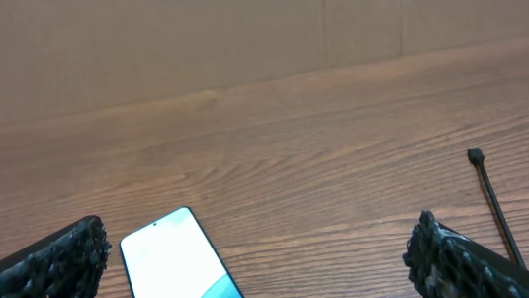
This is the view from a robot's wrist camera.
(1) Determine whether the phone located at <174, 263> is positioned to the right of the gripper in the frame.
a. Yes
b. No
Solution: b
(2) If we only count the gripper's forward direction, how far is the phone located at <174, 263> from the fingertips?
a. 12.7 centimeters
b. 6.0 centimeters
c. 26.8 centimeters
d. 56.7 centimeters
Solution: a
